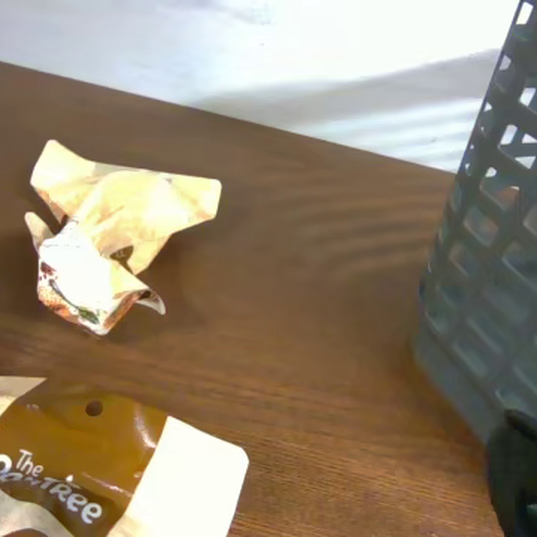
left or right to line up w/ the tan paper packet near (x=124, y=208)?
Confirmed: left.

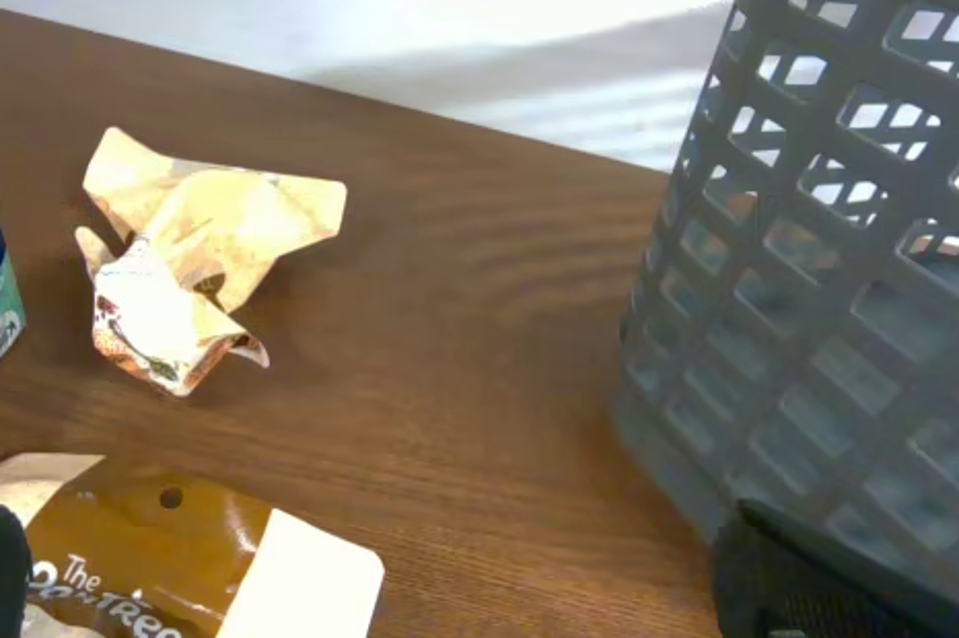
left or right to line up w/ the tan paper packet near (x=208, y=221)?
Confirmed: left.

